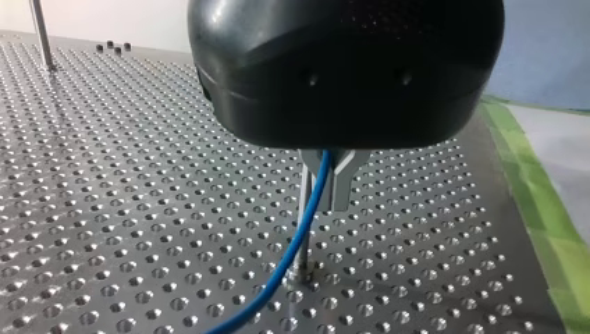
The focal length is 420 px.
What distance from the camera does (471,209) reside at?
1.114ft

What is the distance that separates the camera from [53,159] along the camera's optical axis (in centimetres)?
35.3

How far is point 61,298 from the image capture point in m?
0.226

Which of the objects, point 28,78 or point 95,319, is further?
point 28,78

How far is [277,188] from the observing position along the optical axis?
1.124 feet

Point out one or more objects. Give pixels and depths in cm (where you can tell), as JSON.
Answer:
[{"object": "perforated grey metal tabletop", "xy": [105, 209], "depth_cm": 29.8}, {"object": "green tape strip", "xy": [535, 202], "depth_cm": 36.0}, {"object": "rounded black casing", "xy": [348, 68]}, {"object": "thin blue cable", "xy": [306, 215]}]

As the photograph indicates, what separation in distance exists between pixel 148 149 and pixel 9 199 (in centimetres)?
11.5

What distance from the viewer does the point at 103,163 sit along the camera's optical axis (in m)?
0.353

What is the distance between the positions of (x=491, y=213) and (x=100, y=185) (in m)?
0.306

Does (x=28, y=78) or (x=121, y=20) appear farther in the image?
(x=121, y=20)

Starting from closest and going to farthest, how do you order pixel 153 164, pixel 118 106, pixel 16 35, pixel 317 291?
pixel 317 291, pixel 153 164, pixel 118 106, pixel 16 35

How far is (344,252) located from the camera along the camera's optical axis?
27.9 cm

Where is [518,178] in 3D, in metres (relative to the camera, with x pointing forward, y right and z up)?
(0.395, 0.203, 0.001)

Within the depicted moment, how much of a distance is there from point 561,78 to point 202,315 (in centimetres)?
67.9

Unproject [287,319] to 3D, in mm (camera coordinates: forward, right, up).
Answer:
(227, -7, -75)

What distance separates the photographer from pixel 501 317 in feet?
0.791

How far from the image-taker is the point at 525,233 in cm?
31.7

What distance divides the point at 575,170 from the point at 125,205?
42.3 cm
